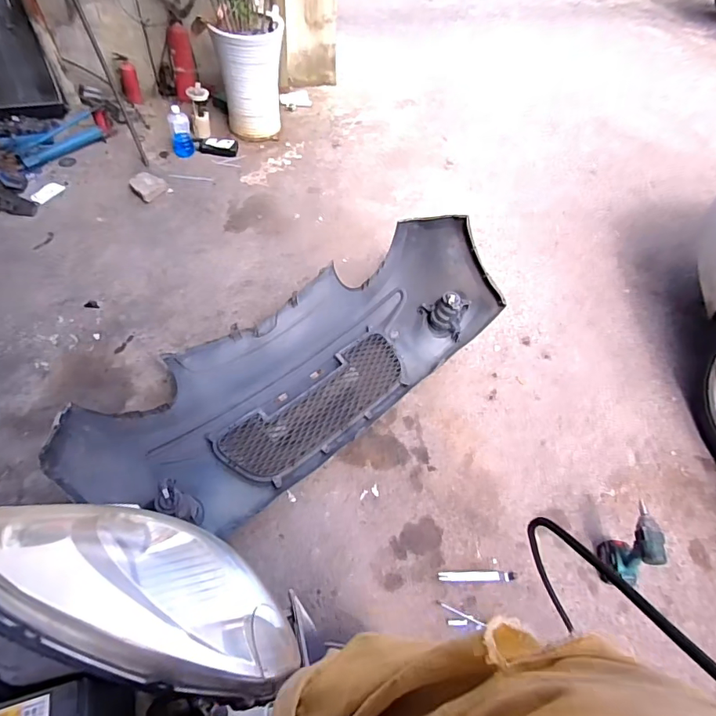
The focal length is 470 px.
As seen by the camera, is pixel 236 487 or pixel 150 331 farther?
pixel 150 331

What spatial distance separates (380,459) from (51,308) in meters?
1.71

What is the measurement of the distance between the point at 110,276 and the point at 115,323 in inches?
13.17

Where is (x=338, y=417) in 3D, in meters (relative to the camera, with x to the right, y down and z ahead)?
(-0.075, 0.230, 1.808)

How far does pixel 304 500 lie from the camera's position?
161.1cm

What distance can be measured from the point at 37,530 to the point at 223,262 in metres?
1.93

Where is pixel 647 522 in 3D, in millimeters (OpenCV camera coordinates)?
(841, 480, 1351)

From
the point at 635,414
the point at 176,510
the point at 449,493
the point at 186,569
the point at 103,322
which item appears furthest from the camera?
the point at 103,322

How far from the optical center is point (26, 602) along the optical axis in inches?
21.51

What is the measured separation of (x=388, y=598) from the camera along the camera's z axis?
1.43 metres

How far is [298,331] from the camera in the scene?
1.93m

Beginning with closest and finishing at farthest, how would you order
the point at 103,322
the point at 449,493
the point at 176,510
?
the point at 176,510
the point at 449,493
the point at 103,322

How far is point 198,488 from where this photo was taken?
5.057 feet

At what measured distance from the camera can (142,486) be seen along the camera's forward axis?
1429 mm

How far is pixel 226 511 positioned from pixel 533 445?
1.15 meters

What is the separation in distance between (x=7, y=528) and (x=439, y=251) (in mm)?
1757

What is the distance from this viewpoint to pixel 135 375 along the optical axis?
1.92 metres

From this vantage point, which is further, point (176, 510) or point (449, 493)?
point (449, 493)

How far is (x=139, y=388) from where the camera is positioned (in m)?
1.88

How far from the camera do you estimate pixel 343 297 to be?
2.01m

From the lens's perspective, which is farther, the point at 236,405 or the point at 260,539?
the point at 236,405

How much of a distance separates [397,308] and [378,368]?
0.32 meters

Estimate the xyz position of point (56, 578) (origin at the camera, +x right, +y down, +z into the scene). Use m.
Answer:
(-0.371, 0.271, 0.568)
